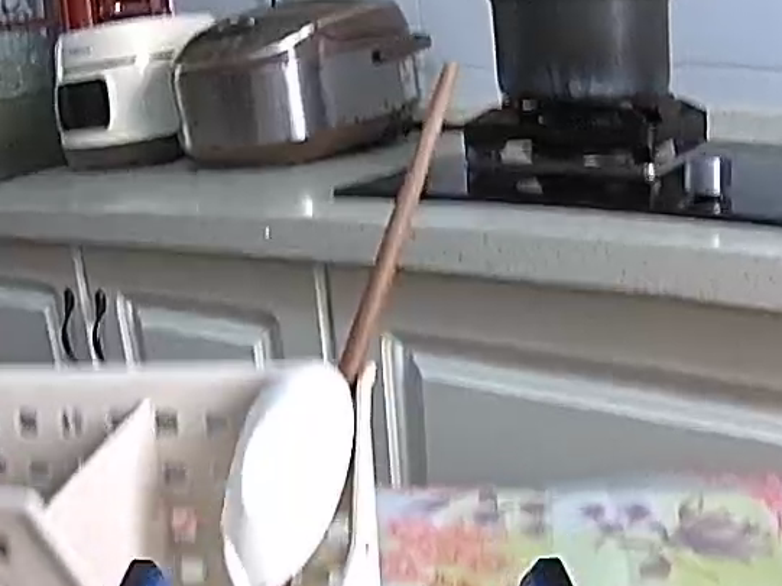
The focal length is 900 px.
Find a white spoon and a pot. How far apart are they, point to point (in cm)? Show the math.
White spoon: pixel (291, 463), depth ~ 23.4 cm
Pot: pixel (580, 13), depth ~ 80.2 cm
Difference across the image ~ 44.3 cm
Depth difference = 80.2 - 23.4 = 56.8 cm
Total distance = sqrt(difference across the image**2 + depth difference**2) = sqrt(44.3**2 + 56.8**2) = 72.0 cm
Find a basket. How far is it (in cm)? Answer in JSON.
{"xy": [106, 470], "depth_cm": 24.2}
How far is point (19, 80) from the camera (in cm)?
156.0
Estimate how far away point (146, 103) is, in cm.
123.8
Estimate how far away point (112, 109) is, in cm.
124.1
